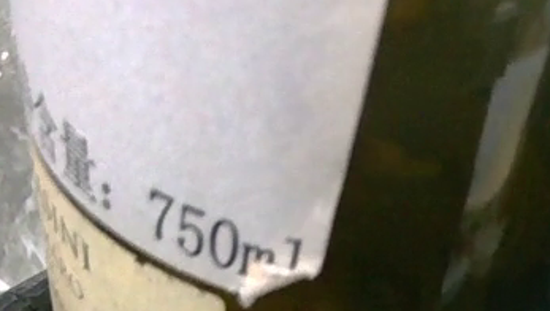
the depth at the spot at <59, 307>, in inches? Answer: roughly 3.3 inches
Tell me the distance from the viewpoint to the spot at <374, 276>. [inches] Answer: roughly 2.3 inches
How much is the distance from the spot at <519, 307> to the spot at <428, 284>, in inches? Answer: roughly 0.5 inches
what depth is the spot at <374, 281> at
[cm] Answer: roughly 6.0 centimeters
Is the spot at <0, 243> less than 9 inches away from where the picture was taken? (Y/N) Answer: N
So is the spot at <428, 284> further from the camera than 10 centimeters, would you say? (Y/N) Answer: N
